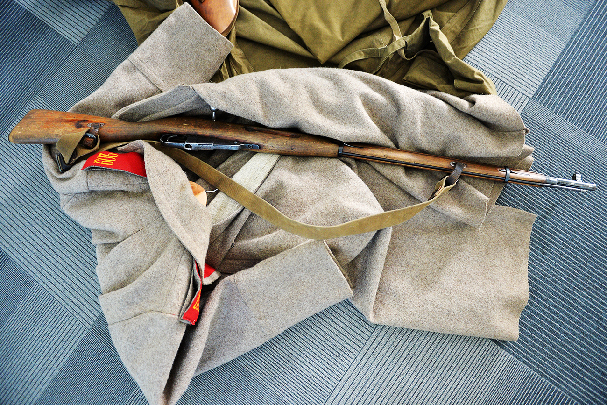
how far is the red collar tab near (117, 162) from the bolt-action rifle near (255, 139) in real life
In inches, please. 11.1
How long does the bolt-action rifle near (255, 139) measure from end to end, in inches? 48.6
What is the depth value of the red collar tab near (117, 162), in inches? 35.5
What does the red collar tab near (117, 162) measure lengthwise, in inches? 4.7
